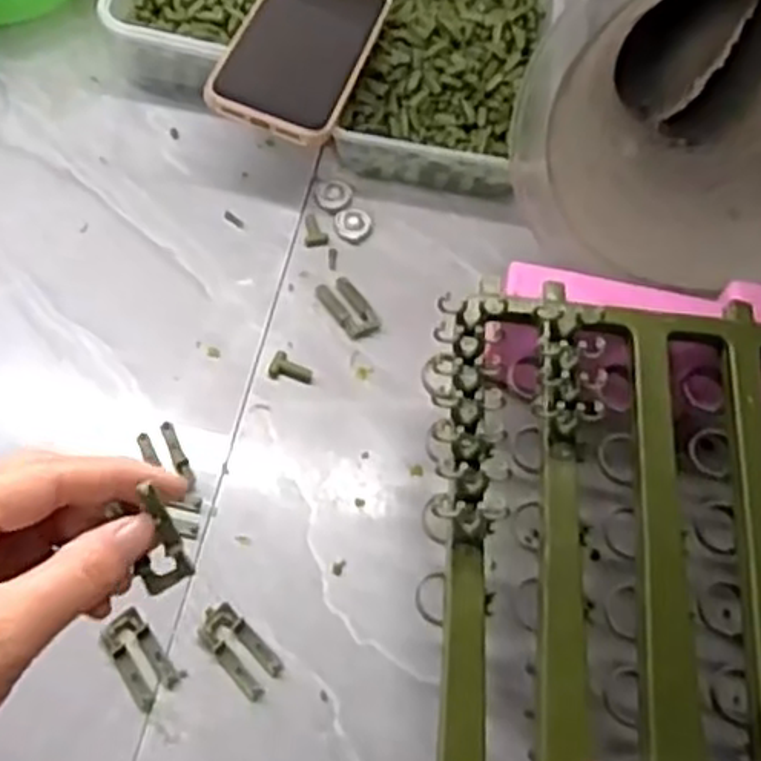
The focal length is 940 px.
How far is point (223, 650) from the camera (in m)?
0.428
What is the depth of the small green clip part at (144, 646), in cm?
42.6
